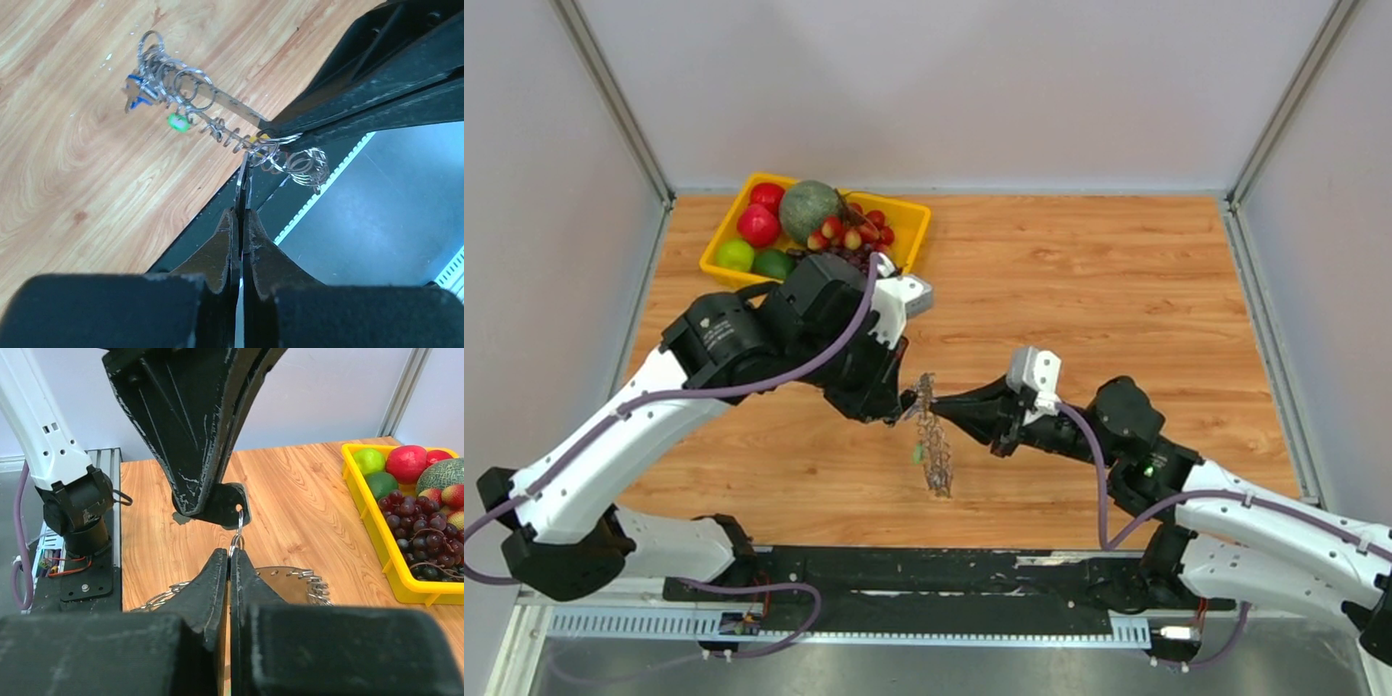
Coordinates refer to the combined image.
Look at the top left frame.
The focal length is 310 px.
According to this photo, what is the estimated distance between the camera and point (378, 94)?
11.9cm

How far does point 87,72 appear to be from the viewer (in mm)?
365

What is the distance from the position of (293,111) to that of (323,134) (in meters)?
0.02

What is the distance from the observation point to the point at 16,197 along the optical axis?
0.37 metres

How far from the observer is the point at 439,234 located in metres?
0.58

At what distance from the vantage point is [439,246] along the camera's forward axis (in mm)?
585

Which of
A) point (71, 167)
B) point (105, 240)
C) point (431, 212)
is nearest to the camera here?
point (71, 167)

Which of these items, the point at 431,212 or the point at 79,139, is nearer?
the point at 79,139

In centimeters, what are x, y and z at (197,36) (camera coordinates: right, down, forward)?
(-4.2, -17.0, 38.9)

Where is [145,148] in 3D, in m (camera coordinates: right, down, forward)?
(-0.109, -0.032, 0.402)

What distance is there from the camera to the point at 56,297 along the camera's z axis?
0.03 m

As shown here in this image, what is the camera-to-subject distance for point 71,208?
15.50 inches

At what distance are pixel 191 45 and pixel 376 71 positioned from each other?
1.034 feet

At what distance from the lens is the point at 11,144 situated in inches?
14.20

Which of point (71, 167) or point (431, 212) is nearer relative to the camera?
point (71, 167)

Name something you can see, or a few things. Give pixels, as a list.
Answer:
- keyring [264, 151]
- keys [148, 87]

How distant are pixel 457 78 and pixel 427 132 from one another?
1.574ft

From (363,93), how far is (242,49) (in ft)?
1.04
